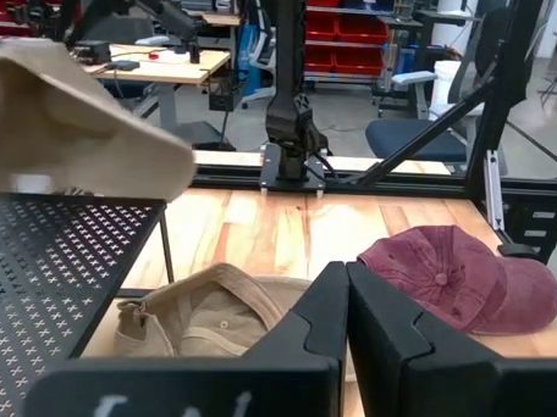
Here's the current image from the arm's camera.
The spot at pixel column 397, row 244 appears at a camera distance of 0.55 metres.
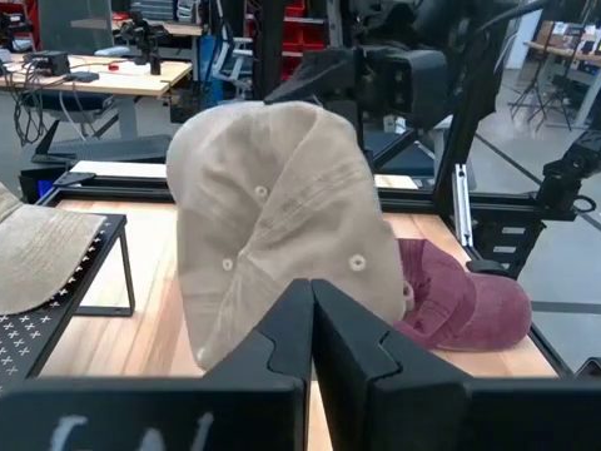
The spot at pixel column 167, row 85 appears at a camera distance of 2.03 metres.
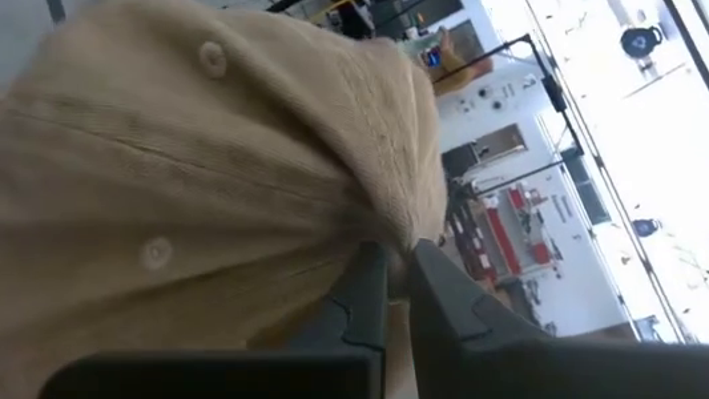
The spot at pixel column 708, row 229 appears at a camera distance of 3.59 metres.
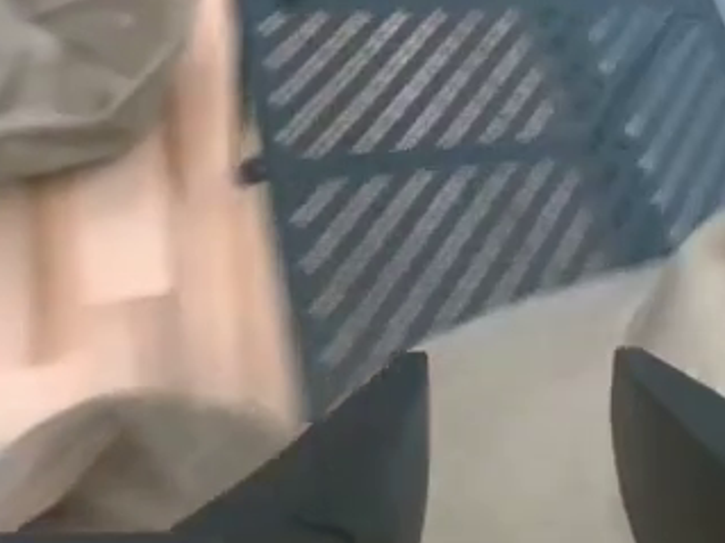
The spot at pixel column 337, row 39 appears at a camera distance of 0.28 metres.
